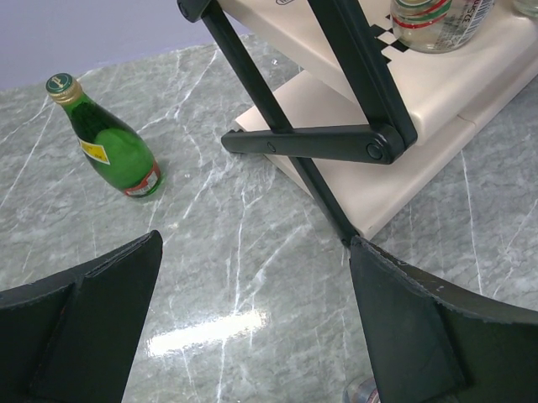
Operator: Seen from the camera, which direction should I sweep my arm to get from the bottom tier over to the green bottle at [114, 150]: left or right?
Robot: Left
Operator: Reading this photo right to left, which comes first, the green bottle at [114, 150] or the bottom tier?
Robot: The bottom tier
